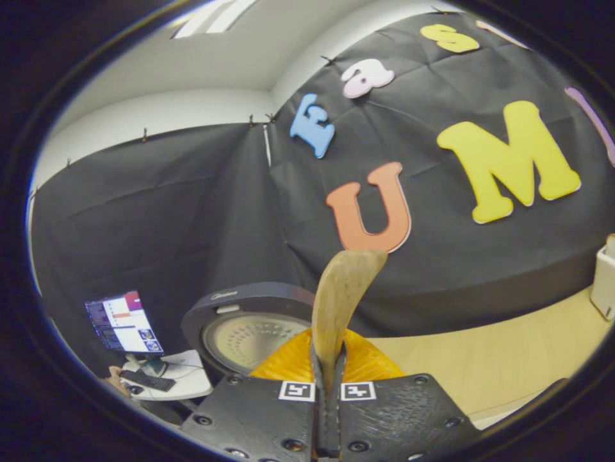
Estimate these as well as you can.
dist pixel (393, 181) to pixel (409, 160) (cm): 9.3
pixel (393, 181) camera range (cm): 61.0
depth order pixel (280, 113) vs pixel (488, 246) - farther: pixel (280, 113)
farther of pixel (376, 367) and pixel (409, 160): pixel (409, 160)
